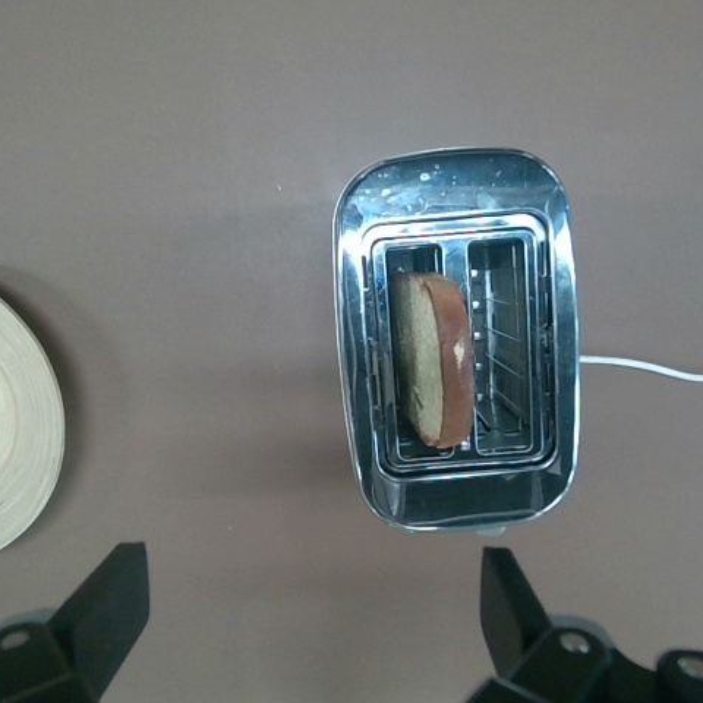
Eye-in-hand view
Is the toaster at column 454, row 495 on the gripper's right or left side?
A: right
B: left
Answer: A: right
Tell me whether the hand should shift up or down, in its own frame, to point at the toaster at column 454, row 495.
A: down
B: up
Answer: A: down
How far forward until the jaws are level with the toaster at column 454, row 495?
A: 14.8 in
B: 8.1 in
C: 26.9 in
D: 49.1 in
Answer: B: 8.1 in
